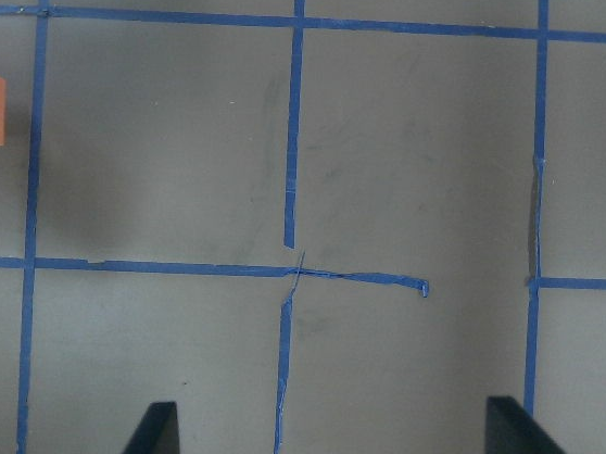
how far past pixel (158, 406) is pixel (48, 238), depth-wise
Measure in inches. Round it. Leave out the unit. 13
How much distance separates the camera from pixel (223, 224)? Measure in inches. Round it. Leave out the unit. 19
Give me the range from the camera to pixel (576, 214). Measure in inches. Round it. Leave out the unit. 19
What distance separates pixel (416, 311) from the camera? Measure in inches. Round it. Leave out the unit. 19
How far into the scene is pixel (113, 130), counting from the camera? Measure in inches. Round it. Leave out the unit. 19
Estimate depth: pixel (368, 17). Measure in inches. Round it. Leave out the unit. 19
